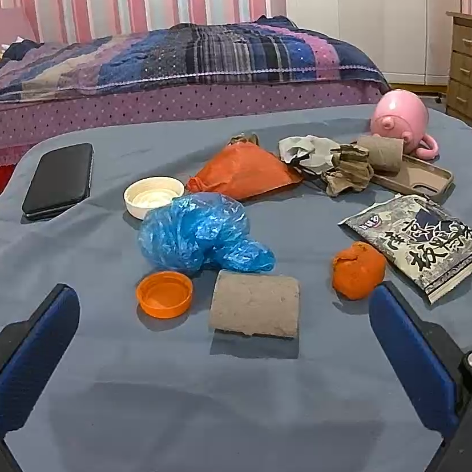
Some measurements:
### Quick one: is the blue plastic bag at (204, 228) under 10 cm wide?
Yes.

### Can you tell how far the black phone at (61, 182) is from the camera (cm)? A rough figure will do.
39 cm.

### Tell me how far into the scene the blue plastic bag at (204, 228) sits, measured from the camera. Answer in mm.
Roughly 250 mm.

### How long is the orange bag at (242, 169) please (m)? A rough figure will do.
I'd guess 0.10 m.

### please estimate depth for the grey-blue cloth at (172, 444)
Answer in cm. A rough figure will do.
Close to 15 cm.

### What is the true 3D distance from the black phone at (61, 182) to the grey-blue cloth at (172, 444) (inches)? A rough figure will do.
Estimated: 13 in.

